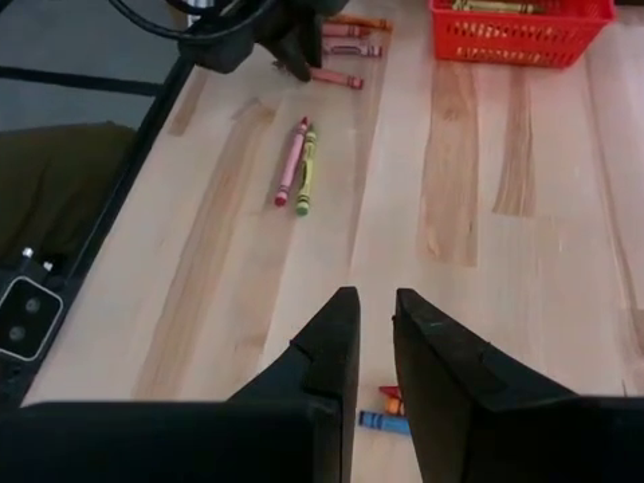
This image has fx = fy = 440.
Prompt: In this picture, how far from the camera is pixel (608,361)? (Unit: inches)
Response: 10.2

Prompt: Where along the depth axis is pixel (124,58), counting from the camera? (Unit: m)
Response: 1.838

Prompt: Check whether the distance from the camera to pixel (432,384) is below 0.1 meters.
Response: yes

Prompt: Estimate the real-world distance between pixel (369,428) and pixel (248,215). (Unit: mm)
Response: 175

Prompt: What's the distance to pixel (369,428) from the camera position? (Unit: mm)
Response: 252

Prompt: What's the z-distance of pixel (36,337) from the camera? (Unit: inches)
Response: 10.9

